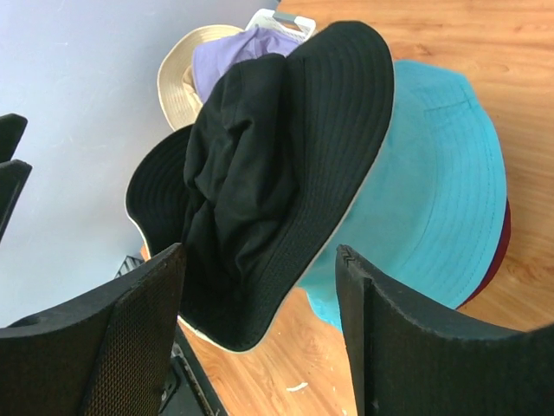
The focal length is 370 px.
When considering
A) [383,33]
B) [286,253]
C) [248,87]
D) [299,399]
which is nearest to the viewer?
[286,253]

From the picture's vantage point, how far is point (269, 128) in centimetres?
22.1

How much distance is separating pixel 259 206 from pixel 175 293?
0.097 meters

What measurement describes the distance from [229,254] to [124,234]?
72.4cm

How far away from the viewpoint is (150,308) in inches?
4.18

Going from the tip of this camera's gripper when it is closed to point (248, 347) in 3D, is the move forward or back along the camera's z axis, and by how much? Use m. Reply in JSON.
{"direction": "forward", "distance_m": 0.038}

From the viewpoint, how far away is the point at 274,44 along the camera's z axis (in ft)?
2.300

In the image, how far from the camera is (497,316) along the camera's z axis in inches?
13.32

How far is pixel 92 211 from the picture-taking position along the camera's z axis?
831 mm

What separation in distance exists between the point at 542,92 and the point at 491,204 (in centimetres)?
20.6

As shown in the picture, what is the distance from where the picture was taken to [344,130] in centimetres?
20.4

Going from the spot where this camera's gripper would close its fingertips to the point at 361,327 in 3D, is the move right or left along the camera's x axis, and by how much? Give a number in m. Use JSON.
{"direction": "right", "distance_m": 0.030}

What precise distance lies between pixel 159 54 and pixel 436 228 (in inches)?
28.06

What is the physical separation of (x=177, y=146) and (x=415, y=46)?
1.247 feet

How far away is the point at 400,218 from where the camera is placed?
25.0 centimetres

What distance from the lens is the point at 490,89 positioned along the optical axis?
416 mm

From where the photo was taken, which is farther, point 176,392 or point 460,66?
point 176,392

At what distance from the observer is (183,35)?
78.6 centimetres

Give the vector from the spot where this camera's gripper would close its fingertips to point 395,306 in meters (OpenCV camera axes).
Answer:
(0.033, 0.004, -0.065)

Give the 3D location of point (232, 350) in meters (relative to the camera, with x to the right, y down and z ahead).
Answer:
(-0.023, 0.073, 0.191)

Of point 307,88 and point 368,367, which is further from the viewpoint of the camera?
point 307,88

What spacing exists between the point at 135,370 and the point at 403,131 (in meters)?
0.216

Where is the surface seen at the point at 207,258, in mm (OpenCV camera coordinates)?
(-46, 34, 249)

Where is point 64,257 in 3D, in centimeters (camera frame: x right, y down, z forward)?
(-48.2, 11.3, 84.0)

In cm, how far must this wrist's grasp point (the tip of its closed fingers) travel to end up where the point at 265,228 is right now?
8.3

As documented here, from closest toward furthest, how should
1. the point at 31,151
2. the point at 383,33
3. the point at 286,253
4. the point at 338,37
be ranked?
the point at 286,253 < the point at 338,37 < the point at 383,33 < the point at 31,151

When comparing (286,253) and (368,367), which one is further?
(286,253)
